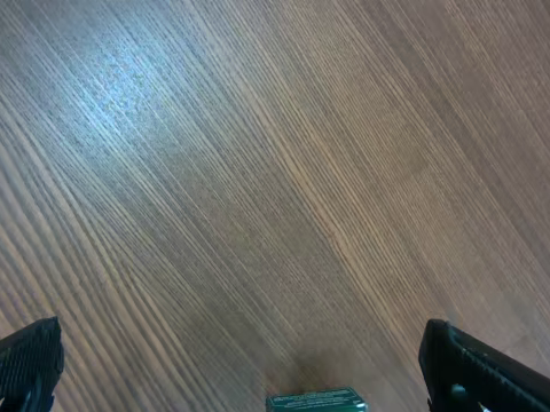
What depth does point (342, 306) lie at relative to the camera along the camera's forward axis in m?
0.273

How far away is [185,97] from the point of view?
0.805 feet

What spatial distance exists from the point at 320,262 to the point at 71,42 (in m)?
0.221

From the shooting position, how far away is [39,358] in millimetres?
81

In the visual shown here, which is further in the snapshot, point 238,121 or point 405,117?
point 405,117

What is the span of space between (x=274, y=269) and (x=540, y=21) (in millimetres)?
315

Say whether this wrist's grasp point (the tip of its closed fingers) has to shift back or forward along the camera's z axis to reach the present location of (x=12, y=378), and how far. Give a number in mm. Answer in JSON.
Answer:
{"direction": "back", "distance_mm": 24}

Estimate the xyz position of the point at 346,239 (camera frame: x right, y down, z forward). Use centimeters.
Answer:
(5.1, 2.5, 27.6)

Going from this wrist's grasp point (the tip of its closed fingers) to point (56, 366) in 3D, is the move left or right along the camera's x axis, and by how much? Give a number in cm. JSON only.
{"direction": "left", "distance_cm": 4.6}

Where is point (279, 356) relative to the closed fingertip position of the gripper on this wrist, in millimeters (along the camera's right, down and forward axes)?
(11, 71, 164)

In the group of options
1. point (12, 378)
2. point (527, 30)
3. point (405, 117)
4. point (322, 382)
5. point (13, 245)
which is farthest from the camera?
point (527, 30)

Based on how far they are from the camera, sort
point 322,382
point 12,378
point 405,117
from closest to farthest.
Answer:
point 12,378, point 322,382, point 405,117

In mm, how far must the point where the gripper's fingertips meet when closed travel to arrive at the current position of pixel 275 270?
165

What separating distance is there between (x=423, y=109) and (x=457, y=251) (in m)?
0.115

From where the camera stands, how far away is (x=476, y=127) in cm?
31.3

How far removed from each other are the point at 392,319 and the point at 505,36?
25.4 cm

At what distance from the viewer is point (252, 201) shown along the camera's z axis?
256 mm

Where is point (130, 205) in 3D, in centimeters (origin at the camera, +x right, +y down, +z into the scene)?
(-9.3, 0.0, 23.3)

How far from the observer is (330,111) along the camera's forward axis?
0.276 m

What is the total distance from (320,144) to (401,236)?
3.68 inches

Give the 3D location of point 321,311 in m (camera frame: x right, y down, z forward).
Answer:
(0.032, 0.076, 0.268)

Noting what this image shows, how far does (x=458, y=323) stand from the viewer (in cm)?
30.2

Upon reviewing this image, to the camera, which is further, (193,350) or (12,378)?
(193,350)

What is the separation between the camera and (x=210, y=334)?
24.5cm

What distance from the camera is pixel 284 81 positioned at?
26.7 cm

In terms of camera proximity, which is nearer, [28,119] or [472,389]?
[472,389]

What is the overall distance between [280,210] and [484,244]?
17.4cm
